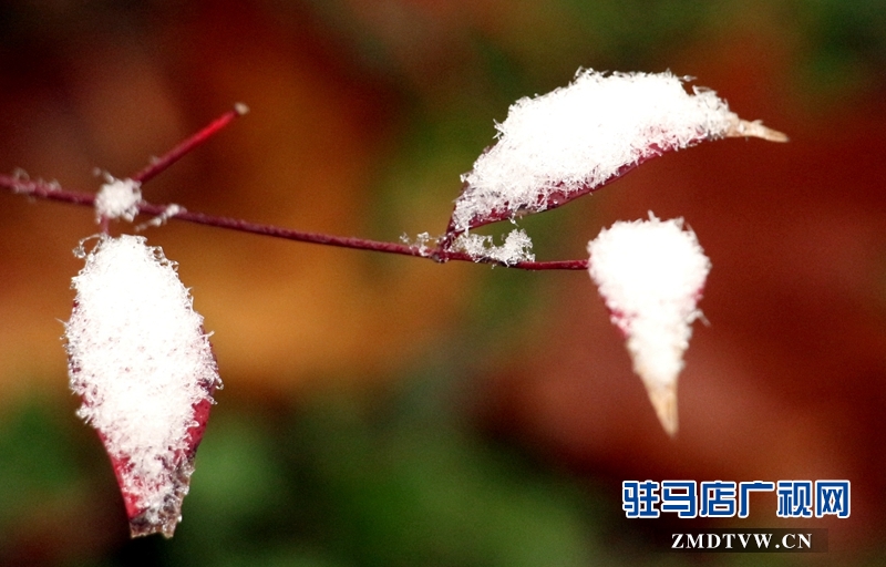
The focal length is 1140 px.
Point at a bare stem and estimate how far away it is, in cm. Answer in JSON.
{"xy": [189, 144], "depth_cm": 12.5}
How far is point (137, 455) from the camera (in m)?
0.126
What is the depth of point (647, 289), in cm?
12.2
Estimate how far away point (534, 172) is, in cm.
13.5
